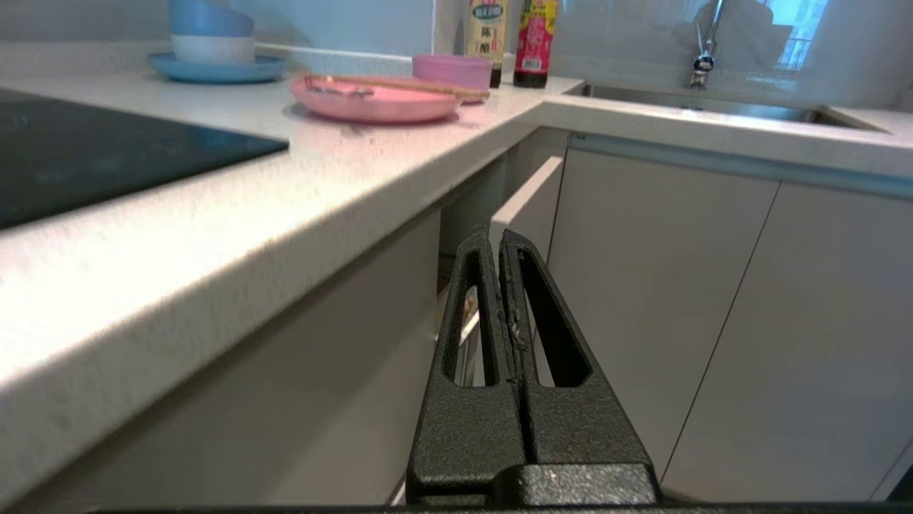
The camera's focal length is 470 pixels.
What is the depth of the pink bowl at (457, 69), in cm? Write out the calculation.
Real size ≈ 10.5 cm
Edges: (412, 61), (490, 76)
Size in pixels = sqrt((490 - 412)^2 + (76 - 61)^2) = 79 px
Distance from the camera = focal length * real size / size in pixels = 470 * 10.5 / 79 = 62.5 cm
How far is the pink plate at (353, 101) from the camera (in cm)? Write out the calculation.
Real size ≈ 16.0 cm
Edges: (293, 95), (450, 113)
Size in pixels = sqrt((450 - 293)^2 + (113 - 95)^2) = 158 px
Distance from the camera = focal length * real size / size in pixels = 470 * 16.0 / 158 = 47.6 cm
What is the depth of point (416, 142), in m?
0.415
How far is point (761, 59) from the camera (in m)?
1.055
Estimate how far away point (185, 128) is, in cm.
36.1
